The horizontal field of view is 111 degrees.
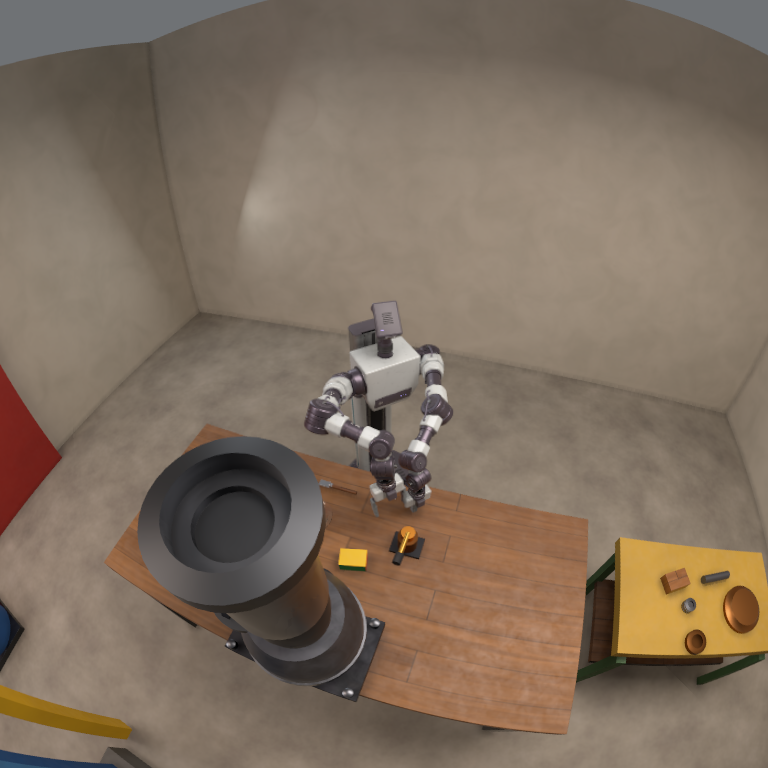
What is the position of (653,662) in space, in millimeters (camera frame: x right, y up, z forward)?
(1384, -1430, 1349)

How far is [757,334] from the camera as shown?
2.400m

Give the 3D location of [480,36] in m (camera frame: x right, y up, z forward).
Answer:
(0.649, 2.336, 1.895)

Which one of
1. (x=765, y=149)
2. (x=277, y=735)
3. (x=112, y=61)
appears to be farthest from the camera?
(x=112, y=61)

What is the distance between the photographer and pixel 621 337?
9.793ft

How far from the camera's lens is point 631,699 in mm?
1379

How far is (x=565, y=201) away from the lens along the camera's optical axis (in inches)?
97.70

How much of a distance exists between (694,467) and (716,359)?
1.030 meters

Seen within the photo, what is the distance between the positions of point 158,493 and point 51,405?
3.206 m

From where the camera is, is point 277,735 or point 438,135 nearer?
point 277,735

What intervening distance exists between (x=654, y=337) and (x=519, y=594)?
2.698 m

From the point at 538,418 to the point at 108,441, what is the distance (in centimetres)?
364.4

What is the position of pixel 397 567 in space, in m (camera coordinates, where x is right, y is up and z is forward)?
(0.050, -0.684, 1.374)

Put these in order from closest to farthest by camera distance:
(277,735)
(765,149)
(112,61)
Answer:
(277,735)
(765,149)
(112,61)

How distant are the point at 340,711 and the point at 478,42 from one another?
4050mm

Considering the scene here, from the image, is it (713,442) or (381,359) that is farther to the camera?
(713,442)

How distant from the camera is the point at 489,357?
358.3 cm

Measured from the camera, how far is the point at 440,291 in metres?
3.318

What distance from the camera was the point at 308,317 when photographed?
396.1 cm

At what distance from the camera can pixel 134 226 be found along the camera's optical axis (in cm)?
312.9

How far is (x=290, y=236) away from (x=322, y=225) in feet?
1.188

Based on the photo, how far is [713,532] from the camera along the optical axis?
2.081 meters
